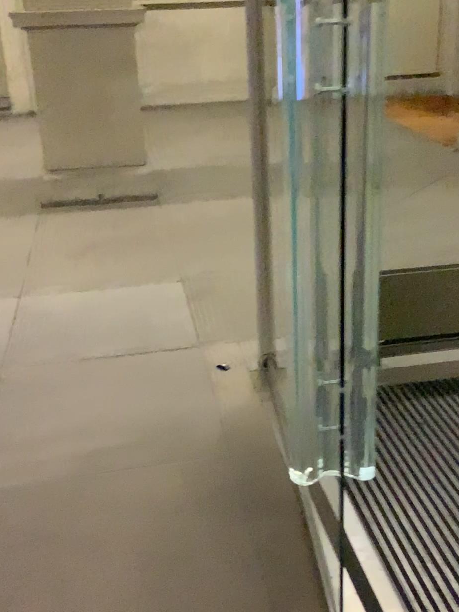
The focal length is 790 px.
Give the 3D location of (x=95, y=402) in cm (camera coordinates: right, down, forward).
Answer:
(-52, 38, 312)

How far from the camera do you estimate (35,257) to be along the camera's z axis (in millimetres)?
4802

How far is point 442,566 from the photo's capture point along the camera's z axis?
2.14 metres

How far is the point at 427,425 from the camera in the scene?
112 inches

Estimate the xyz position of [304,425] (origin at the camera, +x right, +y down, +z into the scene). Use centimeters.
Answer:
(19, 31, 202)

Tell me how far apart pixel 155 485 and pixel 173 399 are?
58 centimetres

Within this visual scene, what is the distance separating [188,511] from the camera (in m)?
2.44

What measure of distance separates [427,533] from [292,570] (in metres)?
0.42

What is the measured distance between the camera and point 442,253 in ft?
15.0

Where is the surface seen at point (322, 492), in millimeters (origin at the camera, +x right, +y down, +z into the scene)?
(289, 577, 2437)

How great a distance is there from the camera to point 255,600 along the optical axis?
81.2 inches

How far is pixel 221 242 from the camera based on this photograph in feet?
16.2

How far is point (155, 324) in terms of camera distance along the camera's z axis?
382 cm

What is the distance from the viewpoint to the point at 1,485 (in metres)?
2.62
